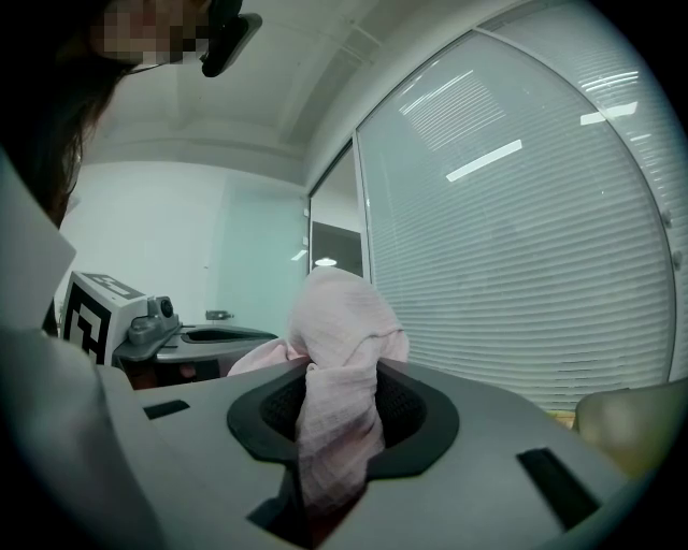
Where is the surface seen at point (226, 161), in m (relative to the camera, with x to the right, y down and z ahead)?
(-1.420, -1.352, 1.447)

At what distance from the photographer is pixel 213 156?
1369 mm

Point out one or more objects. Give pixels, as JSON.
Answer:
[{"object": "fabric", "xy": [339, 322]}]

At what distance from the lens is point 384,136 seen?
2.496 feet

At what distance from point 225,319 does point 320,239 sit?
1210 millimetres

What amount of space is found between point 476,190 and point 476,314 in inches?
15.55

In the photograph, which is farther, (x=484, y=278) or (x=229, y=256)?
(x=229, y=256)

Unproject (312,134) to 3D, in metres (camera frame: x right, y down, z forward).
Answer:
(-0.456, -1.948, 1.824)

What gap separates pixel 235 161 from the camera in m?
1.506

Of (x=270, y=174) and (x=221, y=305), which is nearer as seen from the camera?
(x=221, y=305)

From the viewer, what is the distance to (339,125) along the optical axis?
119.7cm

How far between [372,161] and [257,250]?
1203mm

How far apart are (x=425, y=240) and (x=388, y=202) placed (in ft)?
0.948

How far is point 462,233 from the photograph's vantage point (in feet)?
1.500

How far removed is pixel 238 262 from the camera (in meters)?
1.286

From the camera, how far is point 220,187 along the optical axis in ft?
4.112

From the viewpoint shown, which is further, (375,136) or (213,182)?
(213,182)

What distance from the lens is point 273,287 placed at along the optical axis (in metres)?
1.423
